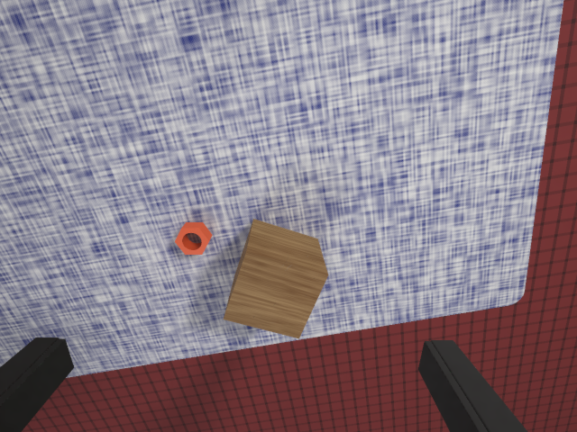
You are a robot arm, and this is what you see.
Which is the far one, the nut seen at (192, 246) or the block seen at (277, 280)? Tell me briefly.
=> Probably the nut.
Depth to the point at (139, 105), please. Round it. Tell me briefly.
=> 14 centimeters, roughly.
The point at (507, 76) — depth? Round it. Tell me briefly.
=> That's 14 centimeters.
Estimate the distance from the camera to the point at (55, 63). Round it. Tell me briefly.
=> Roughly 13 centimeters.
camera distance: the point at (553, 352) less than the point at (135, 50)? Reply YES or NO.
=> NO
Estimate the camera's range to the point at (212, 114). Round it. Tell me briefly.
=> Depth: 14 centimeters.
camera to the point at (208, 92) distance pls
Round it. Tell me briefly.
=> 14 centimeters or so.
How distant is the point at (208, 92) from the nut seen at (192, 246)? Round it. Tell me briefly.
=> My estimate is 8 centimeters.
